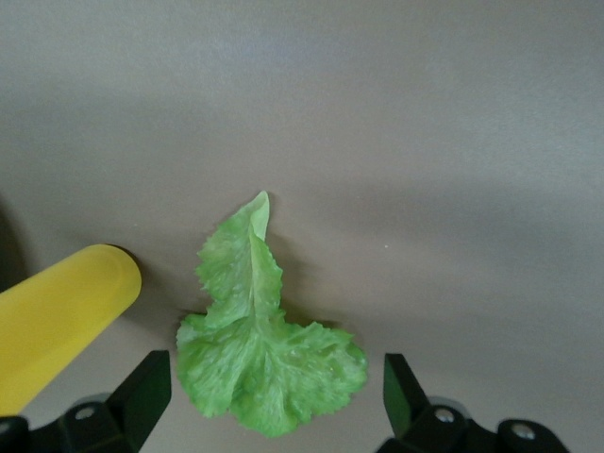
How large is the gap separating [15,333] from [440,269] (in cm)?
21.9

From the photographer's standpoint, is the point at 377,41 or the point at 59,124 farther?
the point at 59,124

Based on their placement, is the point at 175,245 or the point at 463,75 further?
the point at 175,245

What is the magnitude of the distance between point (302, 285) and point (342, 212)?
5.4 cm

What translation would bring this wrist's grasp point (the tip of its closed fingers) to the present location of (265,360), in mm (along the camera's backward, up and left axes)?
(-76, -27, 15)

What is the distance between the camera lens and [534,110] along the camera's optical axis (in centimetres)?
19.8

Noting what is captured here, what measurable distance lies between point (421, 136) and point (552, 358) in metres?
0.171

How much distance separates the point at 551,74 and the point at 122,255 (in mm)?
269

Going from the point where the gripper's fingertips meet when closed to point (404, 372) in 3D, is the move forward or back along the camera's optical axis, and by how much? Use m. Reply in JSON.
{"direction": "back", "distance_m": 0.035}

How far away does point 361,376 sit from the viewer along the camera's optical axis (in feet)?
0.799

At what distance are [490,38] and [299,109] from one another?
4.21 inches

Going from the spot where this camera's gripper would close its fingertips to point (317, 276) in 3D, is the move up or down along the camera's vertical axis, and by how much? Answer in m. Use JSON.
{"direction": "up", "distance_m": 0.029}

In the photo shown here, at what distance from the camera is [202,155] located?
0.217 meters

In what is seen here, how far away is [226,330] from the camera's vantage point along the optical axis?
234mm

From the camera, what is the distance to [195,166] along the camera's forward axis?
219 mm

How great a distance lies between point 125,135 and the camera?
217 millimetres

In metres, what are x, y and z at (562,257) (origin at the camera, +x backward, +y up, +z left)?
(-0.219, -0.018, -0.156)

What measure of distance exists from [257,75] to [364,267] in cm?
13.0

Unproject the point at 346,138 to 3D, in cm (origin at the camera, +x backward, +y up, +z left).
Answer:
(-20.9, 5.1, -2.4)

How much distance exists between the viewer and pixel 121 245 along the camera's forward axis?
237 mm

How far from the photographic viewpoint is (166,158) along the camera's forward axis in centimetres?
21.9

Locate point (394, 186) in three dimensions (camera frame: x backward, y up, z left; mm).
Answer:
(-214, 24, -53)

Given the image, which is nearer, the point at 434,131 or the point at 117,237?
the point at 434,131

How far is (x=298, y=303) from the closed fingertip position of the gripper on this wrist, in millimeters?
76

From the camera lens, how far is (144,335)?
0.836 ft
